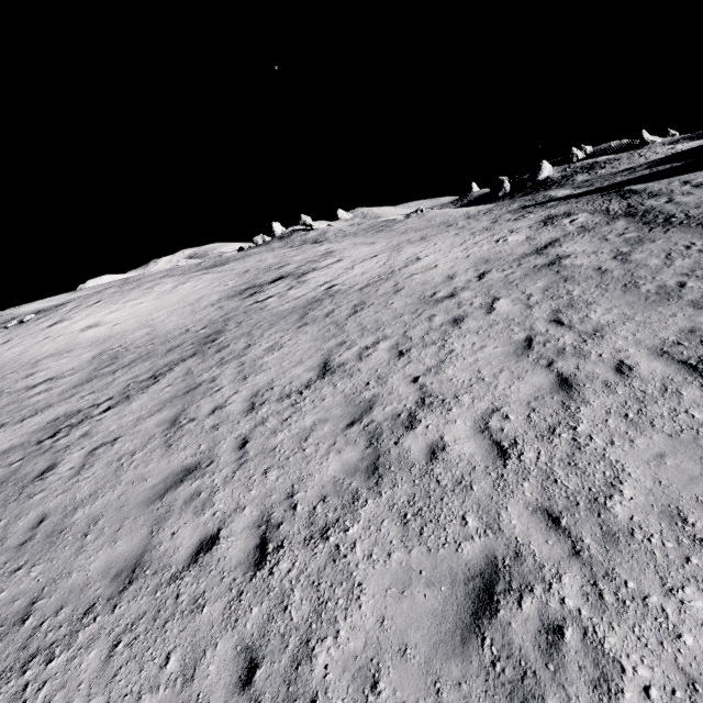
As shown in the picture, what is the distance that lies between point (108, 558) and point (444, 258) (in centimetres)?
1595

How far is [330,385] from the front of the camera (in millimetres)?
8961

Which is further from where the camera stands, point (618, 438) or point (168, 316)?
point (168, 316)

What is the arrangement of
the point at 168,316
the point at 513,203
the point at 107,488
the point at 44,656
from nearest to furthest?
the point at 44,656, the point at 107,488, the point at 168,316, the point at 513,203

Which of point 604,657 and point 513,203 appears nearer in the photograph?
point 604,657

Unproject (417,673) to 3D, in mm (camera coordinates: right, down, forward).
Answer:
(685, 3321, 3621)

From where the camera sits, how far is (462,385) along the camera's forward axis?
7.69 meters

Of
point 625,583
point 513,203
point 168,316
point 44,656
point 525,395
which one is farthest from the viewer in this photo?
point 513,203

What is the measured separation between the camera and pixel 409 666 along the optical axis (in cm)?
369

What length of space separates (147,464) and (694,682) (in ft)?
29.3

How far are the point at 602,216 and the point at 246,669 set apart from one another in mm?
21139

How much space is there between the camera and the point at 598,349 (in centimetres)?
767

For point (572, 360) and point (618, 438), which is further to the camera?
point (572, 360)

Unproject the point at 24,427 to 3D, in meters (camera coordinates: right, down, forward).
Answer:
(-10.02, 2.34, 10.77)

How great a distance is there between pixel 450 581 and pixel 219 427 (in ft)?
20.0

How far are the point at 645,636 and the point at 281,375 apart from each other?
8459mm

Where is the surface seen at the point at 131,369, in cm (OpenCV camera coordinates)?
(-816, 67, 1302)

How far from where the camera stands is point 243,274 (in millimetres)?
23281

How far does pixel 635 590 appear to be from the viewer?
3809mm

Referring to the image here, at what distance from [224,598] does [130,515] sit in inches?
118

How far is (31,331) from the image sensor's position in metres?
18.8

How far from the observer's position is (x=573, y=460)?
5391 millimetres

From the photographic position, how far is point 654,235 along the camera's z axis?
42.1 feet
